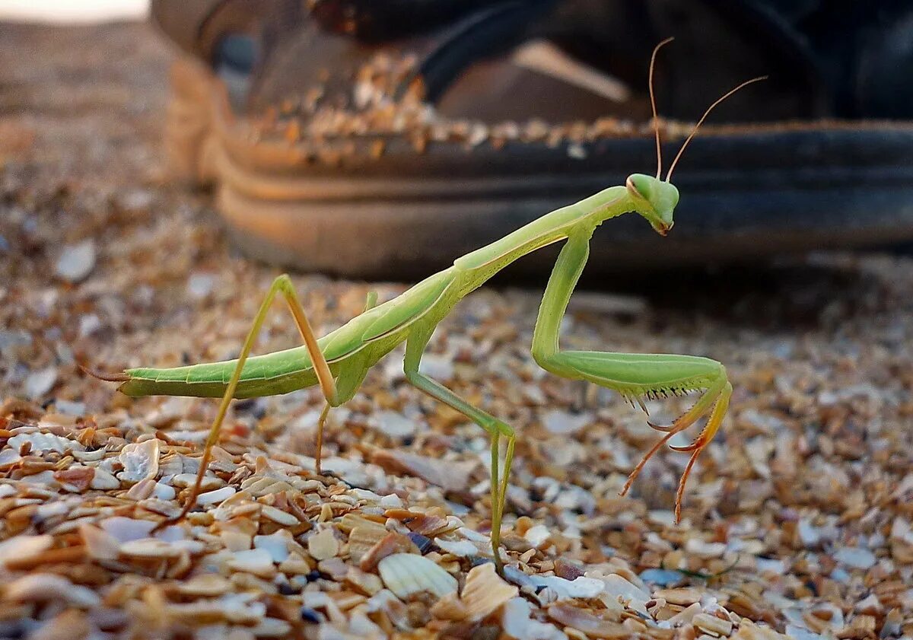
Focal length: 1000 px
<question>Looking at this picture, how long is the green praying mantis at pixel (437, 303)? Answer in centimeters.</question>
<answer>6.7 cm or so.</answer>
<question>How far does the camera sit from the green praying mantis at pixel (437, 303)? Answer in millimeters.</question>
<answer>Estimated at 108 mm.</answer>
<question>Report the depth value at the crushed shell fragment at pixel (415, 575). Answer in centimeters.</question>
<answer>About 9.4 cm from the camera.</answer>
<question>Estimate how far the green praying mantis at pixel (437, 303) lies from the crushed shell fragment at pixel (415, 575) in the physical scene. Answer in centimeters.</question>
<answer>Just about 3.0 cm.</answer>
